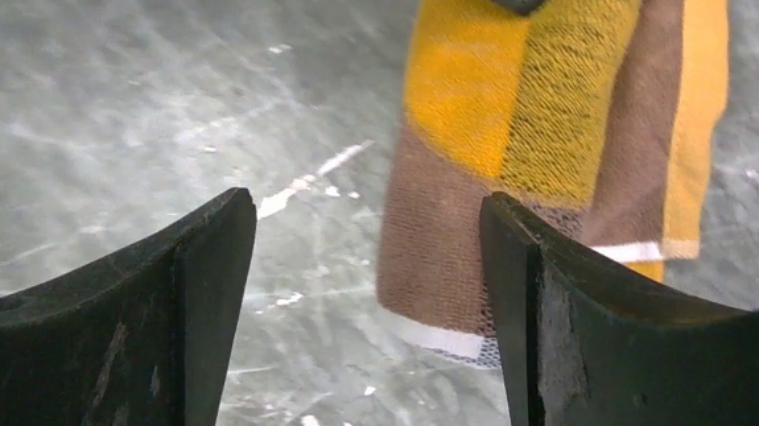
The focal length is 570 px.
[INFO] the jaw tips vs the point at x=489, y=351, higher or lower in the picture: Higher.
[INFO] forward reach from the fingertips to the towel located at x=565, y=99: 3.3 centimetres.
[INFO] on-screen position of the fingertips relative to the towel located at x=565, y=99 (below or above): Below.
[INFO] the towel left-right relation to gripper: Right.
